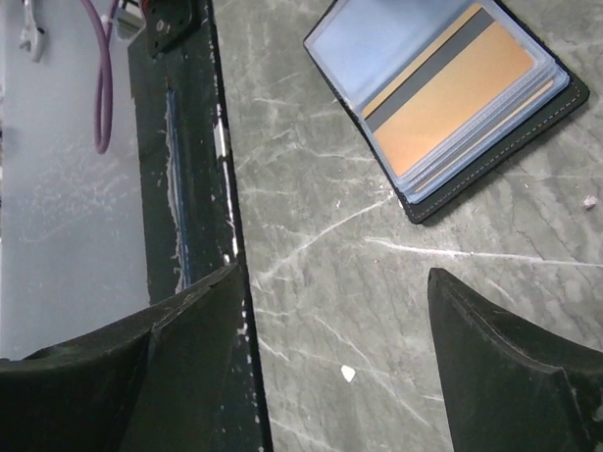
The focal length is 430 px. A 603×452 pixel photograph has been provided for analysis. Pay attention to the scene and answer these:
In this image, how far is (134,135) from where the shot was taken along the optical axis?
44.6 centimetres

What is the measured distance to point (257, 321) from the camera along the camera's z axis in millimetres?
310

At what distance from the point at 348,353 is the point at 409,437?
0.057m

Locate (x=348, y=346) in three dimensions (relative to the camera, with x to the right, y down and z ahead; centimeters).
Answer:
(2.9, 7.3, 25.6)

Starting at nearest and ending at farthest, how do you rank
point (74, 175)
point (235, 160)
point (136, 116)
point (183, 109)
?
1. point (235, 160)
2. point (183, 109)
3. point (136, 116)
4. point (74, 175)

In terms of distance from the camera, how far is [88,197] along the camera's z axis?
0.500 m

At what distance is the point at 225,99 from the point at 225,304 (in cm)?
27.6

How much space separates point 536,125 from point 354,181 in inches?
4.37

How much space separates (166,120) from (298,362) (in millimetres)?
257

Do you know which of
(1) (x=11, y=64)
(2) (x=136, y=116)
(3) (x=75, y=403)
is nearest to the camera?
(3) (x=75, y=403)

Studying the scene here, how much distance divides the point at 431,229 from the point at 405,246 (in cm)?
1.9

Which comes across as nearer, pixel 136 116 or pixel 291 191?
pixel 291 191

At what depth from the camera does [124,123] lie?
464 millimetres

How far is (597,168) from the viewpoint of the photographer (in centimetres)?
17.7

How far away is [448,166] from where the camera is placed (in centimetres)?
21.1

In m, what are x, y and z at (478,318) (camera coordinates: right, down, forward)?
(0.039, 0.020, 0.091)

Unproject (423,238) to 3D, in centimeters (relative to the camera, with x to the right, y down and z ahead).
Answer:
(6.8, 0.7, 23.1)

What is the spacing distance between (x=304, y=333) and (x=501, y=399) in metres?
0.214

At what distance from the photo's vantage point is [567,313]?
180mm

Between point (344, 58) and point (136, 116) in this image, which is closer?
point (344, 58)

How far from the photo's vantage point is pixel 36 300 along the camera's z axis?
1.855ft

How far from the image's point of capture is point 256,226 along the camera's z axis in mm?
320

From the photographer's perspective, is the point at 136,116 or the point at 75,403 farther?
the point at 136,116
